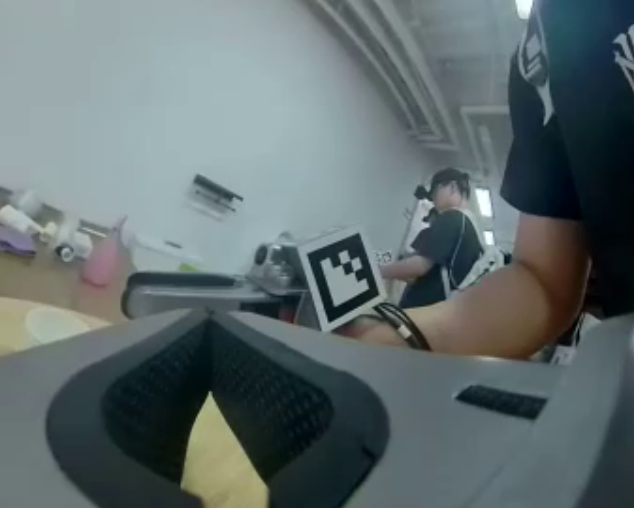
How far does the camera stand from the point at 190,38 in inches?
36.79

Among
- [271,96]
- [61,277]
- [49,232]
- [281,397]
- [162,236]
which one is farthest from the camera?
[271,96]

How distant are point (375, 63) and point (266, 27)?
0.913 m

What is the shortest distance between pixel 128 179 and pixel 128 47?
57.4 centimetres

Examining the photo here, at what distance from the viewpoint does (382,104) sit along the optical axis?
89.14 inches

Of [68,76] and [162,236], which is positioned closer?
[68,76]

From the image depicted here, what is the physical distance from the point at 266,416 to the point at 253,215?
61.28 inches

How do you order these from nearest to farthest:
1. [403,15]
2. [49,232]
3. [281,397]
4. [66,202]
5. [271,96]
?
[281,397]
[49,232]
[66,202]
[271,96]
[403,15]

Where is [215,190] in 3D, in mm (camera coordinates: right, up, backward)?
(-484, 296, -1316)

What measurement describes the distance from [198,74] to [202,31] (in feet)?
0.713

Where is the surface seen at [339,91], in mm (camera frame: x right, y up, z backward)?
(215, 1079, -1807)

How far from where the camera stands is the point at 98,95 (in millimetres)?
749

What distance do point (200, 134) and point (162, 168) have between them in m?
0.247

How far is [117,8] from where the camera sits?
64.4 cm

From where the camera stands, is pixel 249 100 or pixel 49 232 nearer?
pixel 49 232

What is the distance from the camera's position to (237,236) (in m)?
1.554

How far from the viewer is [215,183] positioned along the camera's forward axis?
1.272 metres

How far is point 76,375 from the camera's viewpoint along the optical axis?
0.058 metres

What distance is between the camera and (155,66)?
87.2 centimetres

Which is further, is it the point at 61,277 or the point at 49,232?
the point at 49,232

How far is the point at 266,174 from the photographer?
1.554 meters

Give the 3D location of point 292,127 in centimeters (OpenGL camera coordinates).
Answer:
(-11.2, 73.3, -158.6)

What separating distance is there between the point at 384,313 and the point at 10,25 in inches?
52.22
